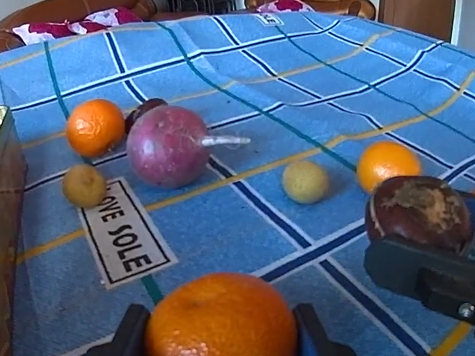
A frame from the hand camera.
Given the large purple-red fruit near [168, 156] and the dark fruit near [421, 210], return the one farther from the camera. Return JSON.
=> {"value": "large purple-red fruit"}
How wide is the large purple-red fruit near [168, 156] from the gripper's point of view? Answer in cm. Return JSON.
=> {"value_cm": 4.7}
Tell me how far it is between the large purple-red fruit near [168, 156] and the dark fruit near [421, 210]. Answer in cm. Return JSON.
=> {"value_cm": 13.7}
